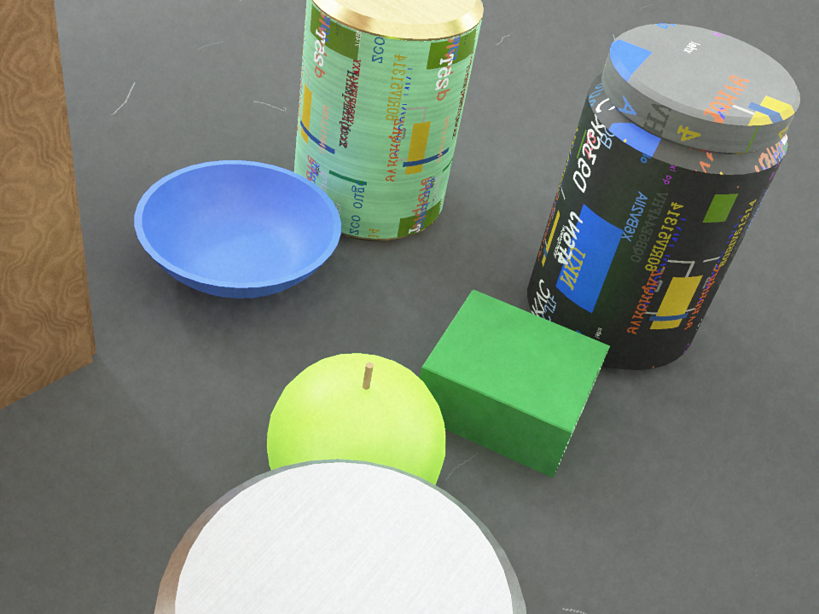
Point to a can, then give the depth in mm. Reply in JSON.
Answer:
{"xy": [384, 107], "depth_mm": 385}

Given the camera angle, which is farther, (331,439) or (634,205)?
(634,205)

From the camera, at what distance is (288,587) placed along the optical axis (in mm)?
183

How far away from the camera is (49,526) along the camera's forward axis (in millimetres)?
307

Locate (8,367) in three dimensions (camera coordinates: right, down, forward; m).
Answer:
(-0.141, 0.021, 0.330)

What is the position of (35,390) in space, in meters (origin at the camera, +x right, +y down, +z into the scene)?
(-0.139, 0.031, 0.346)

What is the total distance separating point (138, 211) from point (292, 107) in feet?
0.48

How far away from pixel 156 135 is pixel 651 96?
26.3 centimetres

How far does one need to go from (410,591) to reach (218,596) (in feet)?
0.12

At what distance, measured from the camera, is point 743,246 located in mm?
479

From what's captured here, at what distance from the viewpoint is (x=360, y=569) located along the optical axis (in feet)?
0.62

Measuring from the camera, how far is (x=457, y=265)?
43.5 cm

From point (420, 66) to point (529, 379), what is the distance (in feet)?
0.43

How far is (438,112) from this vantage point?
39.6 cm

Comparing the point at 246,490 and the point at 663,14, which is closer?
the point at 246,490

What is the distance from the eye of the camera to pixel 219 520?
19.2 centimetres

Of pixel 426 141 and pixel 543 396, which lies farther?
pixel 426 141

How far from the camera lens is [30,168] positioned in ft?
0.95

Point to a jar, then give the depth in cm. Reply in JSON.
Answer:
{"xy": [660, 188], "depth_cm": 33.2}
